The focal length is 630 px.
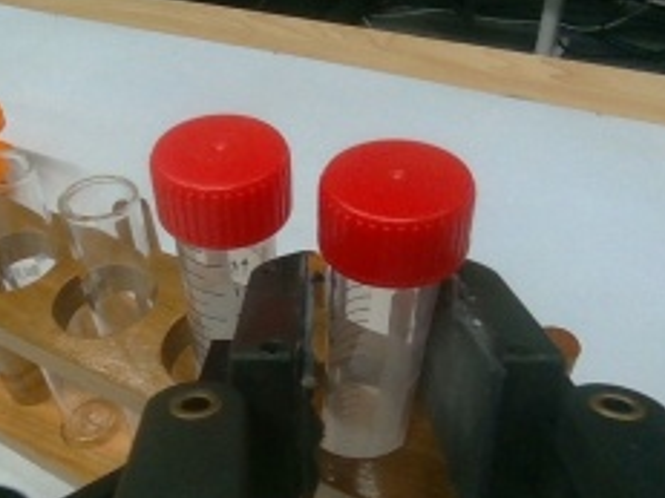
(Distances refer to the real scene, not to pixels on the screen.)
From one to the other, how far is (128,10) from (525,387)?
543 mm

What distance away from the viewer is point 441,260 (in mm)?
72

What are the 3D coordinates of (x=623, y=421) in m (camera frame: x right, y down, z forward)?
(0.031, 0.018, 0.067)

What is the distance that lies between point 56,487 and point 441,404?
15.6cm

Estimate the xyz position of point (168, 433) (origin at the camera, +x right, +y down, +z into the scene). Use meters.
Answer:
(-0.017, 0.019, 0.063)

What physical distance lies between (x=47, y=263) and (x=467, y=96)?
0.274 meters

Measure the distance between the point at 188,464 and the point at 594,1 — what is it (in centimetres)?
218.7

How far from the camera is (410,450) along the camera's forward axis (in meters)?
0.088

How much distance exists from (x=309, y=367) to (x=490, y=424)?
0.023m

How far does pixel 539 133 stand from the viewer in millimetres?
328

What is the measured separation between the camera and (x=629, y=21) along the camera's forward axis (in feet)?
6.036

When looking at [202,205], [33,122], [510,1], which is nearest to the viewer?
[202,205]

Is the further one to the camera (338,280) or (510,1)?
(510,1)

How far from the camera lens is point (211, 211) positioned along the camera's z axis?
3.39 inches

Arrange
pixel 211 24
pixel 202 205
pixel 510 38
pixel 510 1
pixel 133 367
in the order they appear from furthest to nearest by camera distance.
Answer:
pixel 510 1 > pixel 510 38 > pixel 211 24 > pixel 133 367 > pixel 202 205

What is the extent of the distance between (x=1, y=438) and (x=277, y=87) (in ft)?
0.821

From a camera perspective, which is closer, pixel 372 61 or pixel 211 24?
pixel 372 61

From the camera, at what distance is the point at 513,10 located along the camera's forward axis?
1967 mm

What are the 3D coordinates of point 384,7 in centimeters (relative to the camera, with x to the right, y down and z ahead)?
(16.1, -76.3, 201.7)

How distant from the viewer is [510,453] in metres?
0.073

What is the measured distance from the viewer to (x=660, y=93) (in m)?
0.392

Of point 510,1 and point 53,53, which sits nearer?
point 53,53

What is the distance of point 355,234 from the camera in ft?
0.227
